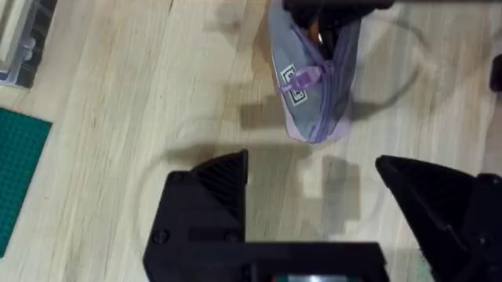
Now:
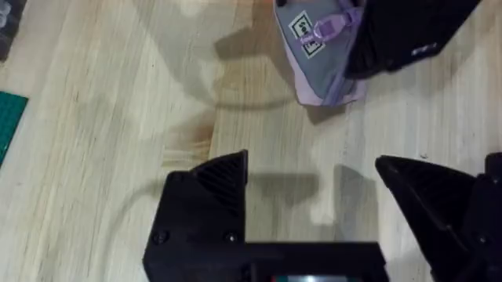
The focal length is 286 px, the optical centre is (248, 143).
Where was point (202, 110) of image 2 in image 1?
[204, 138]
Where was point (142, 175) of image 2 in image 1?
[150, 194]
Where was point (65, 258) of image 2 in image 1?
[86, 262]
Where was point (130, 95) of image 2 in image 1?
[141, 122]
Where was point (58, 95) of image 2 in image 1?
[78, 120]
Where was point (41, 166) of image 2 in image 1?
[65, 183]
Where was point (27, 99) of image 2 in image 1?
[51, 124]
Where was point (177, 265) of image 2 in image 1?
on the gripper
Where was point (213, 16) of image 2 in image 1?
[216, 51]
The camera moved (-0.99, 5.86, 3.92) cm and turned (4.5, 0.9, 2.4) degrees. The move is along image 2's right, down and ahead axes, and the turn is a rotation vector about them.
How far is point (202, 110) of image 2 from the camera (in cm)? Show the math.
Same point in image 1: (204, 138)
Lens distortion: small
With the camera's turn undone = (204, 138) rotated by (-4.5, -0.9, -2.4) degrees = (200, 162)
Shift in y = 162 − 110 = 52 px
Pixels from centre = 162 − 143 = 19 px
Depth = (focal length × move down − pixels from centre × move ahead) / shift = (286 × 5.86 − 19 × 3.92) / 52 = (1675.96 − 74.48) / 52 = 1601.48 / 52 = 30.8 cm
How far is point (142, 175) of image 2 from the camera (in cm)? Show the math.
Same point in image 1: (150, 194)
Lens distortion: small
With the camera's turn undone = (150, 194) rotated by (-4.5, -0.9, -2.4) degrees = (146, 222)
Shift in y = 222 − 175 = 47 px
Pixels from centre = 222 − 143 = 79 px
Depth = (focal length × move down − pixels from centre × move ahead) / shift = (286 × 5.86 − 79 × 3.92) / 47 = (1675.96 − 309.68) / 47 = 1366.28 / 47 = 29.1 cm
